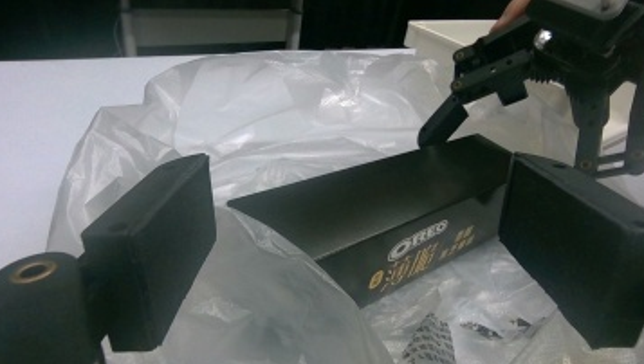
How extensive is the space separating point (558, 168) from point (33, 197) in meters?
0.27

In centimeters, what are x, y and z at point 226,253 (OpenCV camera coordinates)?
(-2.5, 1.9, 10.5)

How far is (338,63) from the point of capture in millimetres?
259

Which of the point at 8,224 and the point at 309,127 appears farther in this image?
the point at 309,127

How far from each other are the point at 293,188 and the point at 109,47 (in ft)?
5.84

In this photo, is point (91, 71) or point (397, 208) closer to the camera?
point (397, 208)

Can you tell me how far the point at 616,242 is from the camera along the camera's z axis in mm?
70

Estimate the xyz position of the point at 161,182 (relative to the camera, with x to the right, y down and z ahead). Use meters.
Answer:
(-0.034, 0.000, 0.084)

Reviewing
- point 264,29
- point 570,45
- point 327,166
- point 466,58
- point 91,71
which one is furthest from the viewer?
point 264,29

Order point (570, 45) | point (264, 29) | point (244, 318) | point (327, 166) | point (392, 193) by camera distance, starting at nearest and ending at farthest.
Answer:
point (244, 318), point (392, 193), point (570, 45), point (327, 166), point (264, 29)

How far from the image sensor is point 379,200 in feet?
0.61

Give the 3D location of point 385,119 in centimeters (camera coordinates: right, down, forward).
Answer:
(5.1, -5.0, 31.3)

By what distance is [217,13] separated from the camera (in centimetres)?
158.8

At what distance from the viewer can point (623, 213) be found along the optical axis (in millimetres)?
73

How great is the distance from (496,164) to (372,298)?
115 mm

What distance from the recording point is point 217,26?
1.62 metres

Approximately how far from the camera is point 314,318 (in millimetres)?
107

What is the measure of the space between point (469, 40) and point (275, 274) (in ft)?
1.58

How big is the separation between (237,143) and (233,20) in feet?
4.98

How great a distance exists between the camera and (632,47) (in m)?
0.20

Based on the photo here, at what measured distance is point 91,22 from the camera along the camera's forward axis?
1.56m

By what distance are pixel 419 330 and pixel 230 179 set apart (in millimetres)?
157
